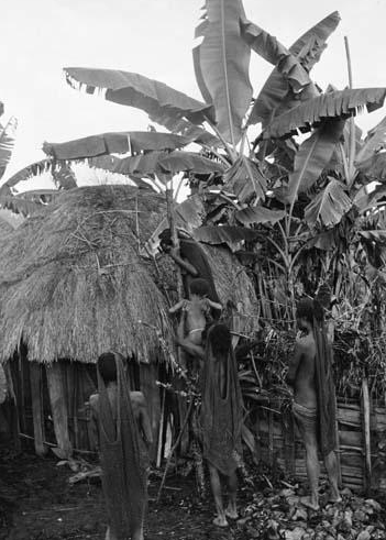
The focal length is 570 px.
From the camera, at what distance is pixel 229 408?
4963 mm

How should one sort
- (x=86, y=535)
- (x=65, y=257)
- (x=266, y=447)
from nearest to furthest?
(x=86, y=535), (x=266, y=447), (x=65, y=257)

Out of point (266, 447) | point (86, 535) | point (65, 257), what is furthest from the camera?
point (65, 257)

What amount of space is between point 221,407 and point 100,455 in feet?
4.80

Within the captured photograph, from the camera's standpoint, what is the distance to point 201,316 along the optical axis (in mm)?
5816

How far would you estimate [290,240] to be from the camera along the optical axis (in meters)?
7.32

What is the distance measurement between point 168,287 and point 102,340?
1.01 m

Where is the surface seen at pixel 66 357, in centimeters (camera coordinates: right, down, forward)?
(-149, 103, 659)

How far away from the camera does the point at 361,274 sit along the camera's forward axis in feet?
24.0

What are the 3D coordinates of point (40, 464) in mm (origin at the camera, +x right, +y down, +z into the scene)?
(-1901, 2419, 6905)

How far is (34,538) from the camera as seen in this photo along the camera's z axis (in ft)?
16.5

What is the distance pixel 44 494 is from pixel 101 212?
12.0 feet

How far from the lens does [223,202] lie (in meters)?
7.87

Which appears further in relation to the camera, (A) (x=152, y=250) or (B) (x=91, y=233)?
(B) (x=91, y=233)

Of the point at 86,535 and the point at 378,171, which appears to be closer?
the point at 86,535

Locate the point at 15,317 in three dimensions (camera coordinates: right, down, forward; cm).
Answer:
(-215, 57, 683)

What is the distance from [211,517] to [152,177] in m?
5.45

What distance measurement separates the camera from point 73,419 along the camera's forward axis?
23.4 ft

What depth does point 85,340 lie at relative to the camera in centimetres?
651

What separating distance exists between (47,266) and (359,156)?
4385mm

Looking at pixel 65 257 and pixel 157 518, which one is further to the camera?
pixel 65 257

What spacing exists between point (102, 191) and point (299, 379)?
15.4ft

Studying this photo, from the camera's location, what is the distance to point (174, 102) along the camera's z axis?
7.27m
